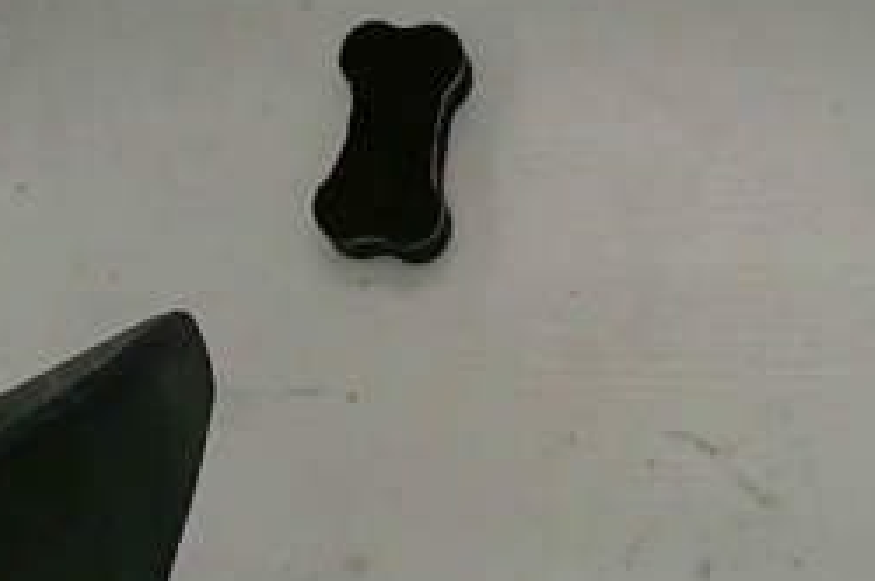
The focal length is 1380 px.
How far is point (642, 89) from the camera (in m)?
0.436
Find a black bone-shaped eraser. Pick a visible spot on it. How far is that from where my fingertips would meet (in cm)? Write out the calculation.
Where the fingertips would meet: at (569, 352), depth ≈ 14.9 cm
Black bone-shaped eraser: at (383, 204), depth ≈ 40.7 cm
Forward = object depth − fingertip depth = 40.7 − 14.9 = 25.8 cm
Right of the fingertips ≈ -6.6 cm
Down from the fingertips ≈ -1.5 cm
Distance = √(forward² + right² + down²) = √(25.8² + (-6.6)² + (-1.5)²) = 26.7 cm
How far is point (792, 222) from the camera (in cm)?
42.0
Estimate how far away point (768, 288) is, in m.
0.414
